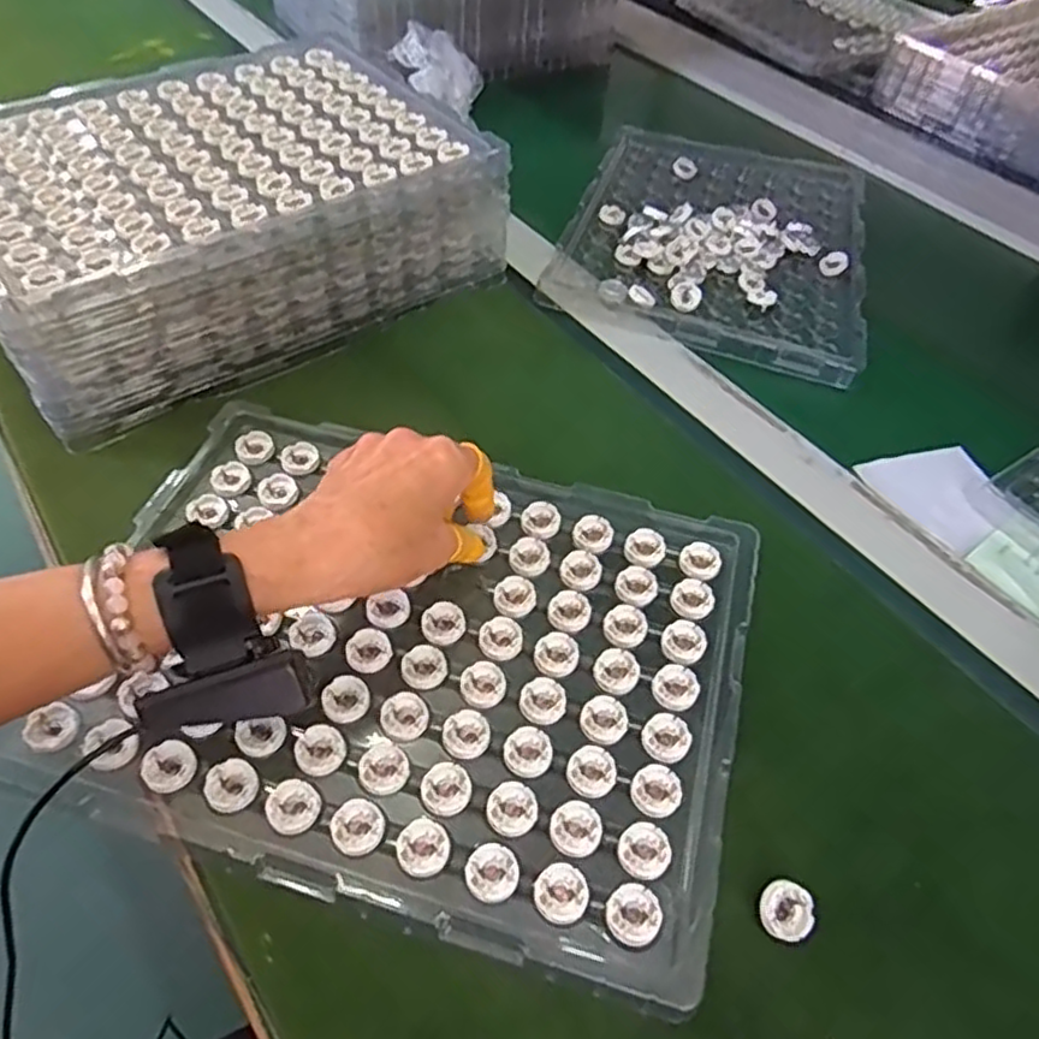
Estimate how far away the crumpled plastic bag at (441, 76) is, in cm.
81.5
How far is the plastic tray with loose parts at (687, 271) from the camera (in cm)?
71.1
